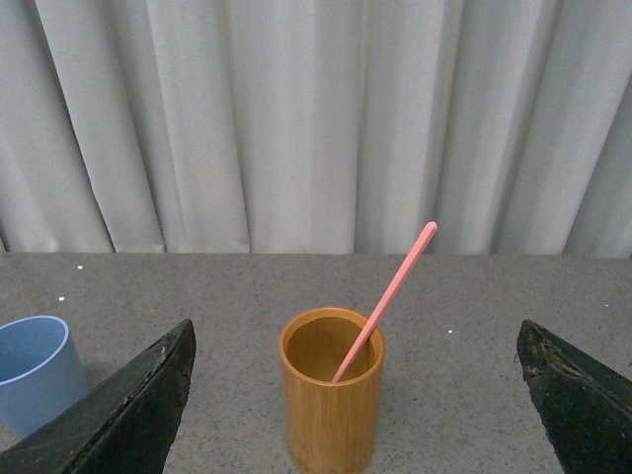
If you stood in front of the camera looking at it, would the blue cup be on your left?
no
Would a gripper starting at the left edge of the image have less or more risk of hitting the blue cup than one at the right edge?
more
